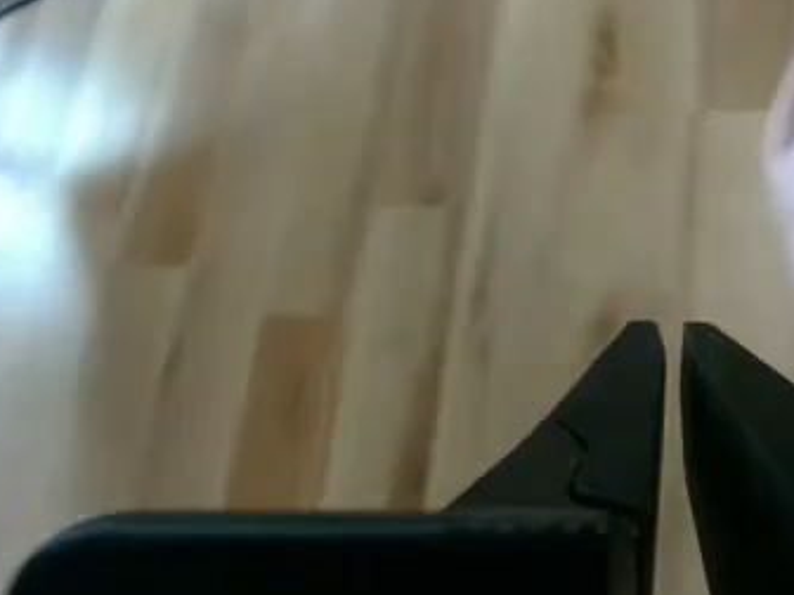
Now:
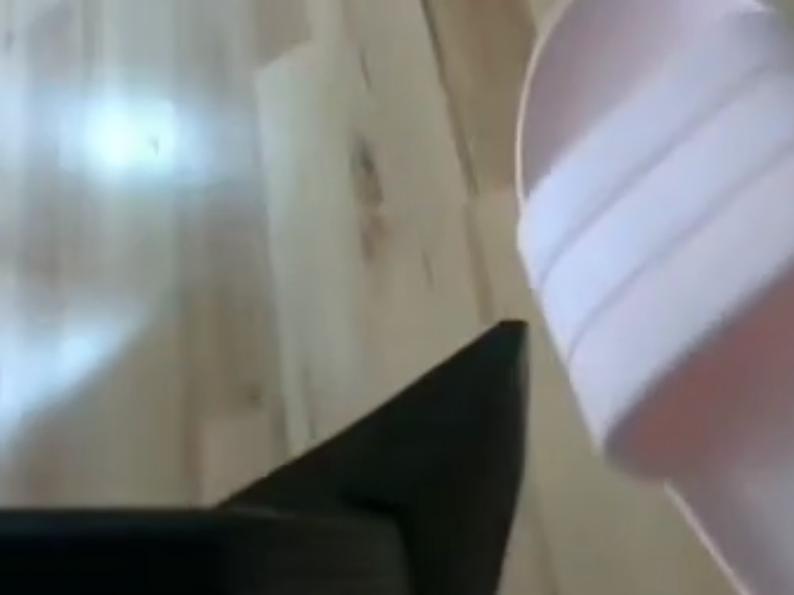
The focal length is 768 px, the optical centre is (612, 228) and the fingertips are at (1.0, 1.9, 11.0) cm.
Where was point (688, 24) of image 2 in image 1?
out of view
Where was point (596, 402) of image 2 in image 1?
out of view
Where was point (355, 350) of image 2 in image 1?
[552, 189]
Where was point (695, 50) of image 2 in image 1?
out of view
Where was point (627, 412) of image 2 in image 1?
out of view
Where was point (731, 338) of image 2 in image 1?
out of view
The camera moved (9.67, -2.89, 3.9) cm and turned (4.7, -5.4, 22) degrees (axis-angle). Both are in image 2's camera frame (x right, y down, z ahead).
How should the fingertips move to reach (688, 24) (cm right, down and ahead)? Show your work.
Same point in image 1: out of view, so can't triangulate
Estimated depth ≈ 20.9 cm
Right of the camera = (x − centre x) × depth / focal length = (688 − 612) × 20.9 / 768 = 2.1 cm
Down from the camera = (y − centre y) × depth / focal length = (24 − 228) × 20.9 / 768 = -5.6 cm
Offset = (right, down, depth) − fingertips = (2.1, -5.6, 20.9) − (1.0, 1.9, 11.0) = (1.1, -7.5, 9.9) cm
Between the fingers? no
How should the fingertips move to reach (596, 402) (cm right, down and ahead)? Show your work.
Same point in image 1: out of view, so can't triangulate
Estimated depth ≈ 16.9 cm
Right of the camera = (x − centre x) × depth / focal length = (596 − 612) × 16.9 / 768 = -0.4 cm
Down from the camera = (y − centre y) × depth / focal length = (402 − 228) × 16.9 / 768 = 3.8 cm
Offset = (right, down, depth) − fingertips = (-0.4, 3.8, 16.9) − (1.0, 1.9, 11.0) = (-1.4, 1.9, 5.9) cm
Between the fingers? no
